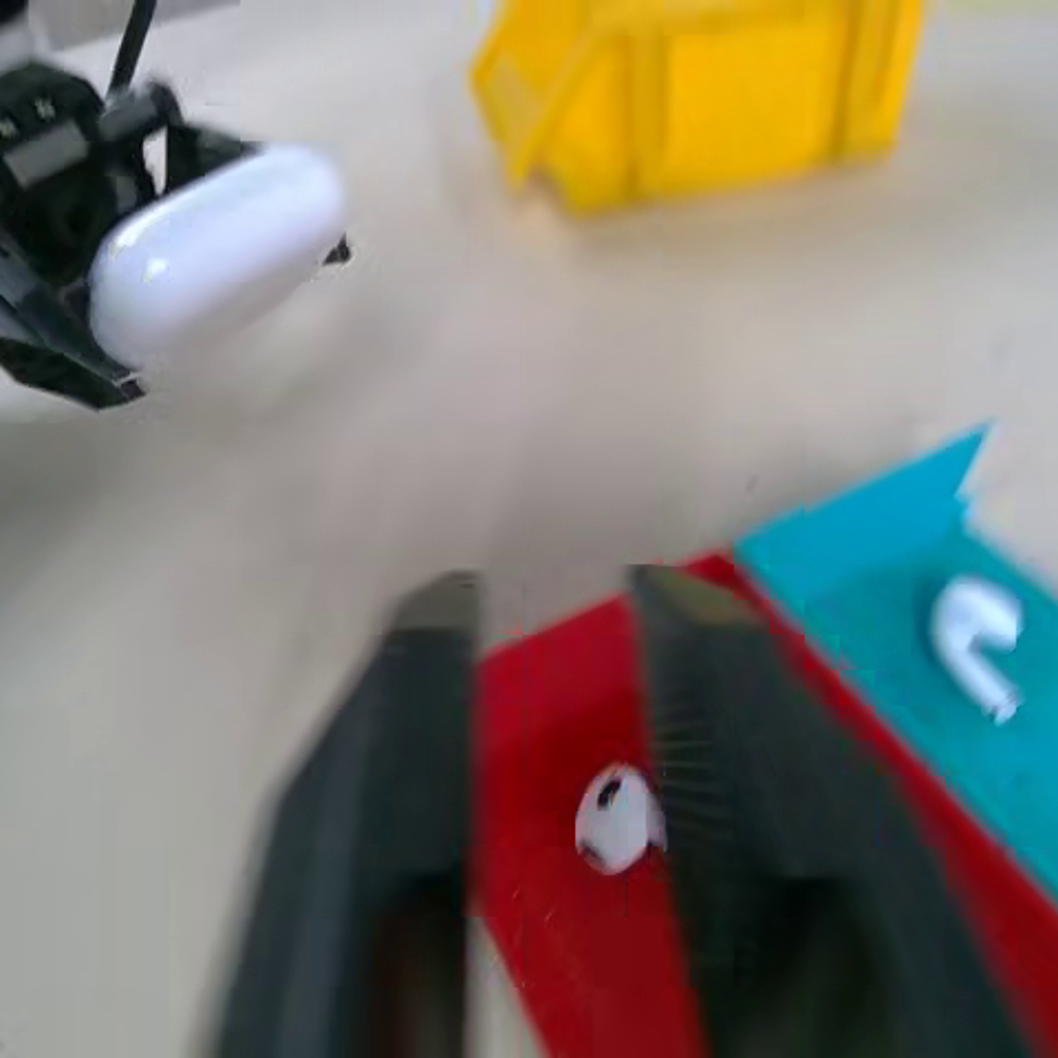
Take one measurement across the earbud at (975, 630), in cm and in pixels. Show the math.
Physical size: about 2.9 cm
Opposite edges: (974, 701), (977, 578)
Size in the image = sqrt((977 - 974)^2 + (701 - 578)^2) = 123 px
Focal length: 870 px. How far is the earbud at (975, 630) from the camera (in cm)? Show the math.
Depth = focal length * physical size / size in the image = 870 * 2.9 / 123 = 20.5 cm
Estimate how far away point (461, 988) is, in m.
0.07
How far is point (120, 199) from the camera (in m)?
0.23
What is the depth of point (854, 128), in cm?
38.7
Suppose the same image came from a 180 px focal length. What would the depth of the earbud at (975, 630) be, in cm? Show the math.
Depth = focal length * physical size / size in the image = 180 * 2.9 / 123 = 4.2 cm
